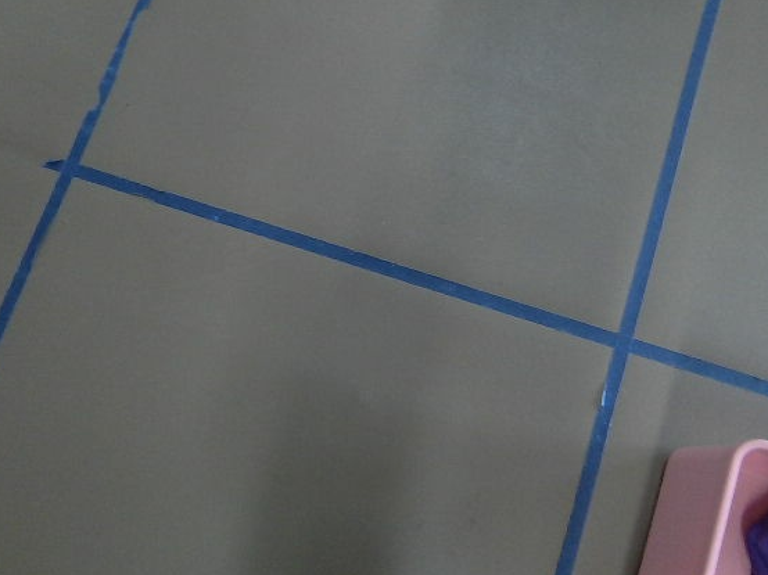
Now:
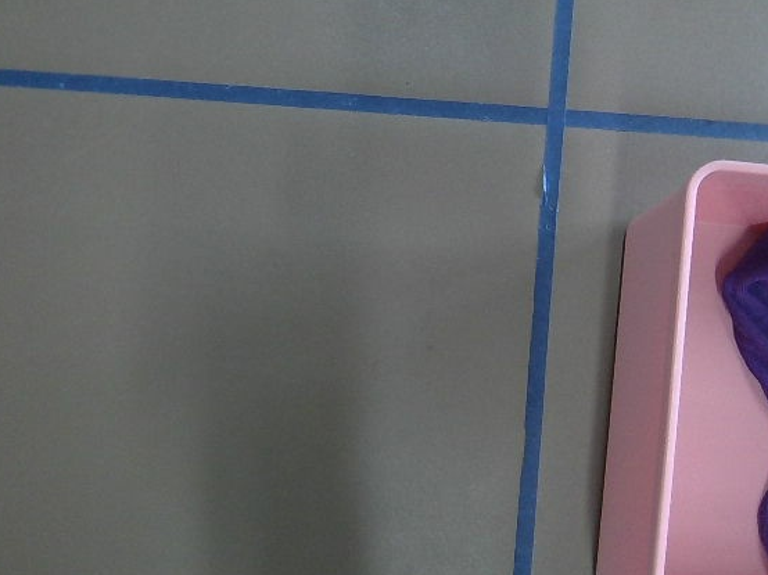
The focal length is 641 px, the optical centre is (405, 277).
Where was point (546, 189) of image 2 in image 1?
[604, 404]
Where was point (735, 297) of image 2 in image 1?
[757, 546]
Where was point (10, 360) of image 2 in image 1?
[102, 440]
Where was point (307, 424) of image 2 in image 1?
[344, 566]
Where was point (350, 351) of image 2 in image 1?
[399, 507]
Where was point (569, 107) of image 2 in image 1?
[636, 337]
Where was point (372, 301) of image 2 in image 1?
[429, 466]
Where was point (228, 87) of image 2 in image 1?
[351, 252]
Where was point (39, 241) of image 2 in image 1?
[158, 342]
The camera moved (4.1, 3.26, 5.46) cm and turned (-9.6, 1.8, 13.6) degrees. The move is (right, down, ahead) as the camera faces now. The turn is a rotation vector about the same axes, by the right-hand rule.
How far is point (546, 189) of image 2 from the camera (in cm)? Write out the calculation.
Same point in image 1: (604, 404)
Lens distortion: small
With the camera's turn undone = (604, 404) rotated by (9.6, -1.8, -13.6) degrees = (591, 249)
Shift in y = 249 − 189 = 60 px
Pixels from centre = 249 − 277 = -28 px
Depth = (focal length × move down − pixels from centre × move ahead) ÷ shift = (641 × 3.26 − (-28) × 5.46) ÷ 60 = (2089.66 − (-152.88)) ÷ 60 = 2242.54 ÷ 60 = 37.4 cm
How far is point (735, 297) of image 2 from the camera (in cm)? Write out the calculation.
Same point in image 1: (757, 546)
Lens distortion: small
With the camera's turn undone = (757, 546) rotated by (9.6, -1.8, -13.6) degrees = (755, 344)
Shift in y = 344 − 297 = 47 px
Pixels from centre = 344 − 277 = 67 px
Depth = (focal length × move down − pixels from centre × move ahead) ÷ shift = (641 × 3.26 − 67 × 5.46) ÷ 47 = (2089.66 − 365.82) ÷ 47 = 1723.84 ÷ 47 = 36.7 cm
